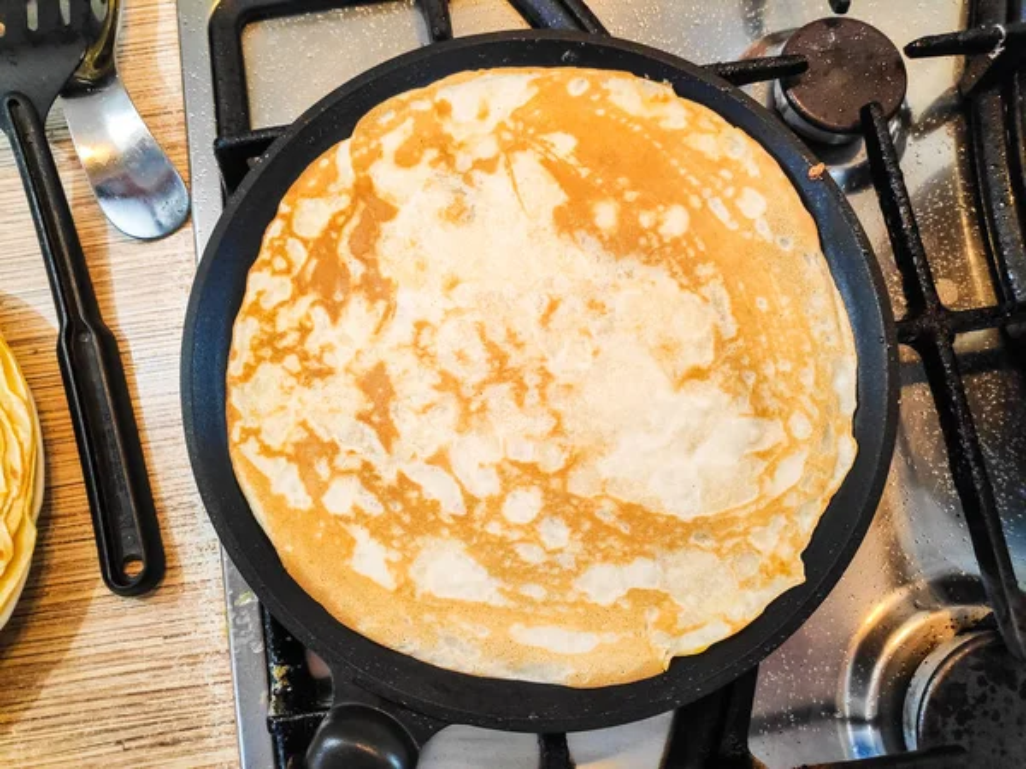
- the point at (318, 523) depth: 44.8cm.
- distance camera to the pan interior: 44.0cm.
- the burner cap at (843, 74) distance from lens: 50.4cm.
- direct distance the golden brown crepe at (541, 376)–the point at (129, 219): 19.3cm.
